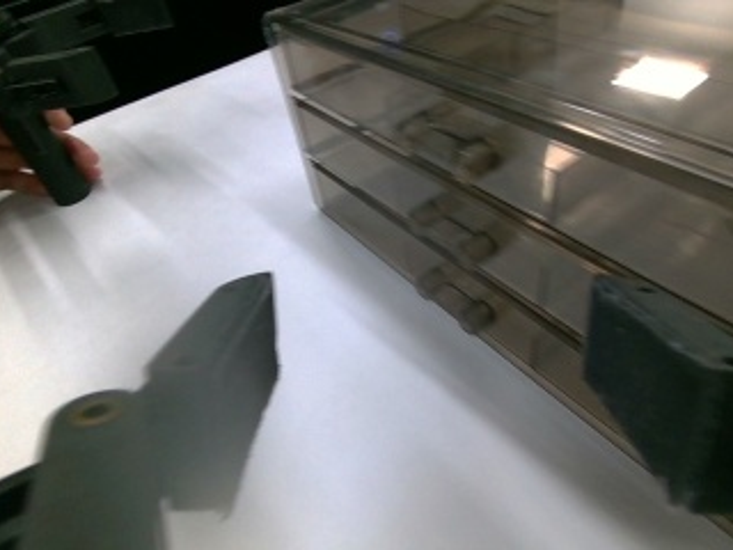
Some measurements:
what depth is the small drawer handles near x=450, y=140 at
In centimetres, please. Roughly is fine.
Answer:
15 cm
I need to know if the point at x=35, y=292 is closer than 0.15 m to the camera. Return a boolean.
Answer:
false
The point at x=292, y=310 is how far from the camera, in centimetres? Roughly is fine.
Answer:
23 cm
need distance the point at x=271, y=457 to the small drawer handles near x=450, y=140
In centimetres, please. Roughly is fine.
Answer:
13 cm
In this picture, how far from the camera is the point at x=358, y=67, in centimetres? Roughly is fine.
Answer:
17 cm
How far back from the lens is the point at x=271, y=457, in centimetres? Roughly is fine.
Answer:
18 cm
